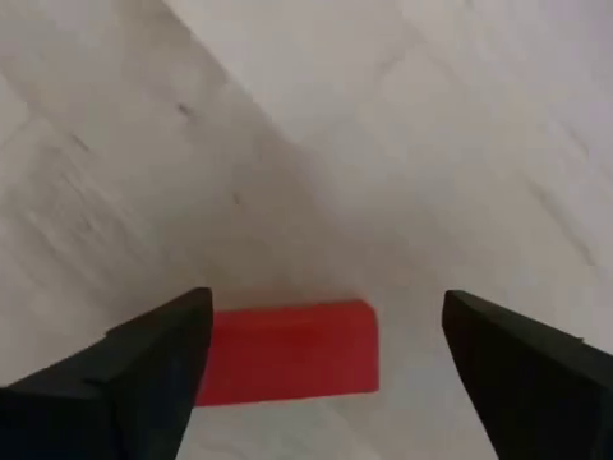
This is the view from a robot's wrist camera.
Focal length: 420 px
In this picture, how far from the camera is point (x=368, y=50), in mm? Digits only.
122
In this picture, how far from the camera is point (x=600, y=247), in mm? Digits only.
139
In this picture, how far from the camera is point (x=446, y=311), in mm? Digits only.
108
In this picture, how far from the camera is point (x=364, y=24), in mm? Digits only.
121
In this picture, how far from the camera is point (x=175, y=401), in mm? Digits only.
79
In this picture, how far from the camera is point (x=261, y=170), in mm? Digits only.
126
